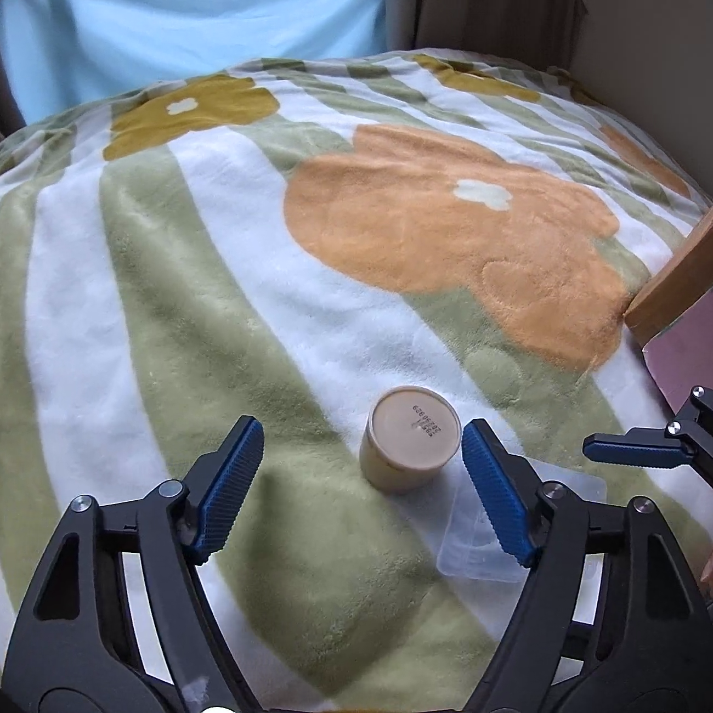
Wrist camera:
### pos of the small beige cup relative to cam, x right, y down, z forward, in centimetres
(1.7, 3.1, 11.1)

